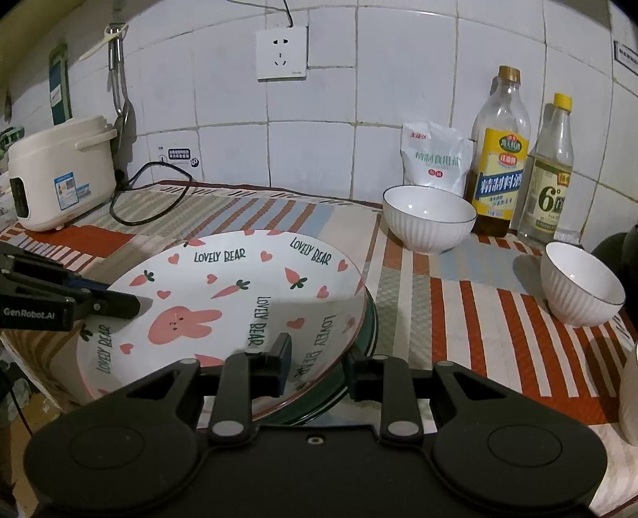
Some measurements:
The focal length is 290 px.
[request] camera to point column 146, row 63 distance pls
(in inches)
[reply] 17in.
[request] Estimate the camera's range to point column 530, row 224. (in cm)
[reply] 37cm.
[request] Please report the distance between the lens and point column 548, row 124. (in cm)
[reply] 30cm.
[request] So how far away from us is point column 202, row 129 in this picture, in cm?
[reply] 50cm.
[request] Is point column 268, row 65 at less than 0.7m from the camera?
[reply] Yes.
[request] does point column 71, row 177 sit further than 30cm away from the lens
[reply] Yes.
